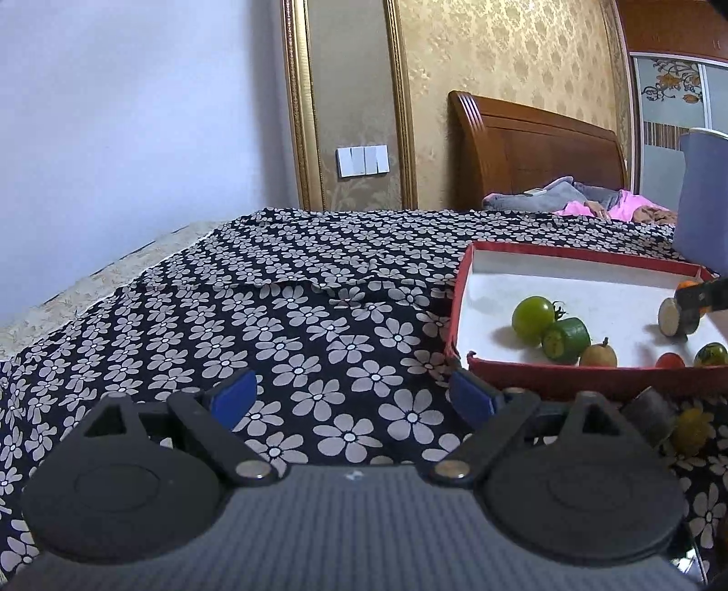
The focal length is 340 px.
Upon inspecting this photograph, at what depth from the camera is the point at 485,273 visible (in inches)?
13.25

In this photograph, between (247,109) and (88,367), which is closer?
(88,367)

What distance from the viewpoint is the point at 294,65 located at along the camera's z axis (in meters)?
0.779

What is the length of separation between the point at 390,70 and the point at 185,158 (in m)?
0.686

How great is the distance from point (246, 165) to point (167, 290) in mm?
643

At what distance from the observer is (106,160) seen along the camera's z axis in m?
0.652

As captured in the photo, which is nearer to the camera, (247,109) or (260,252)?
(260,252)

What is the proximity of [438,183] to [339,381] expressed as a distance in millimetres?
1113

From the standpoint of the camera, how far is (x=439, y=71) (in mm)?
1045

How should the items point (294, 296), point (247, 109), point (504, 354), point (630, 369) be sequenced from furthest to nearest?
point (247, 109)
point (294, 296)
point (504, 354)
point (630, 369)

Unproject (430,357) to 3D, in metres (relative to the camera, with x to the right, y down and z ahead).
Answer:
(0.055, 0.048, 0.233)

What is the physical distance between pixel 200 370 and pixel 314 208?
770 millimetres

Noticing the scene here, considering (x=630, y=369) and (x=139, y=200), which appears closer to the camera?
(x=630, y=369)

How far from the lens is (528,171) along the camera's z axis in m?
1.252

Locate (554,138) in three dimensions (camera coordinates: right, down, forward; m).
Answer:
(0.990, -0.744, 1.329)

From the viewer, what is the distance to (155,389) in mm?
212

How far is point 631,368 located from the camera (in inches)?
5.66

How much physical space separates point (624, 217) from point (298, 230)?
1450 millimetres

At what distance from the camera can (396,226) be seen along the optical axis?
54.3 centimetres

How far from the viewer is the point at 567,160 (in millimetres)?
1391

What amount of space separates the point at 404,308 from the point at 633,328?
8.39 inches

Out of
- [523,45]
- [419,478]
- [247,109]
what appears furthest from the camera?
[523,45]

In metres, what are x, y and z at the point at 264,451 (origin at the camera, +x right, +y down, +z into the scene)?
(-0.046, 0.084, 0.158)
